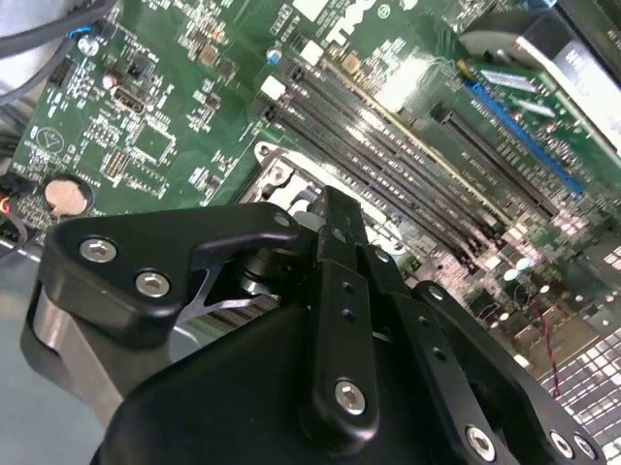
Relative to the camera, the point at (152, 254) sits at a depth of 7.7 centimetres.
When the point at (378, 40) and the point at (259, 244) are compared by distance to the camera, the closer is the point at (259, 244).
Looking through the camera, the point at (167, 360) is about 6.9 centimetres away.
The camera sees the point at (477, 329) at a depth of 10.7 centimetres.
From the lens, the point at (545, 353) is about 24.0 centimetres away.
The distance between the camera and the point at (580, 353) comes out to 22.3 centimetres.
